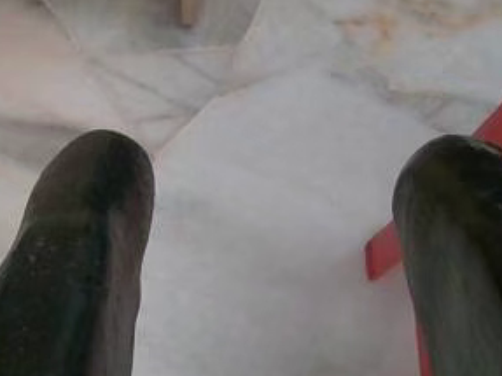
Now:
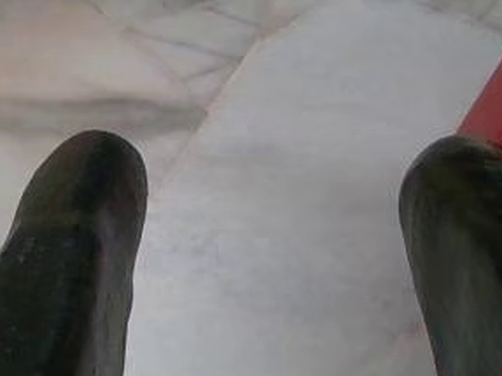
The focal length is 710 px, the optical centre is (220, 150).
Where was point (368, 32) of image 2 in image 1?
[322, 110]
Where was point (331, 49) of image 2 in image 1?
[284, 119]
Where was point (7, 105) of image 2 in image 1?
out of view
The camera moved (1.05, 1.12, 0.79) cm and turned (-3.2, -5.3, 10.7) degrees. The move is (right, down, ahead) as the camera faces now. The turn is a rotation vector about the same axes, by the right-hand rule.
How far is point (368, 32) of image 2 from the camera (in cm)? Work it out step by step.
Same point in image 1: (322, 110)
Lens distortion: small
Without the rotation = (322, 110) rotated by (3.2, 5.3, -10.7) degrees = (377, 44)
Disparity in y = 44 - 32 = 12 px
Pixels from centre = 44 - 150 = -106 px
Depth = (focal length * move down - pixels from centre * move ahead) / disparity = (710 * 1.12 - (-106) * 0.79) / 12 = (795.2 - (-83.74)) / 12 = 878.94 / 12 = 73.2 cm
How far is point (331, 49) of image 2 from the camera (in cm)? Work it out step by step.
Same point in image 1: (284, 119)
Lens distortion: small
Without the rotation = (284, 119) rotated by (3.2, 5.3, -10.7) degrees = (340, 61)
Disparity in y = 61 - 49 = 12 px
Pixels from centre = 61 - 150 = -89 px
Depth = (focal length * move down - pixels from centre * move ahead) / disparity = (710 * 1.12 - (-89) * 0.79) / 12 = (795.2 - (-70.31)) / 12 = 865.51 / 12 = 72.1 cm
